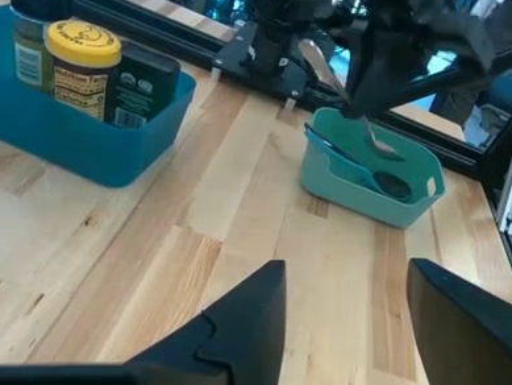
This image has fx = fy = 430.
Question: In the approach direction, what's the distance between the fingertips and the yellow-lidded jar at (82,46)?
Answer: approx. 22.3 cm

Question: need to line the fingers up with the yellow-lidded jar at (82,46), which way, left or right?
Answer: left

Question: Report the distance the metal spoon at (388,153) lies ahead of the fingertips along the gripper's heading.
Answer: approx. 40.9 cm

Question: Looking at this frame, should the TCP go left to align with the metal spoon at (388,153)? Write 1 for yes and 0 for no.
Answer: 0

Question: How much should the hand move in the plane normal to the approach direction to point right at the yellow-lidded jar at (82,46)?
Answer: left 17.6 cm and up 5.8 cm

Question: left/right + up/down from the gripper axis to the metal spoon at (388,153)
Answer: right 7.8 cm and down 6.3 cm

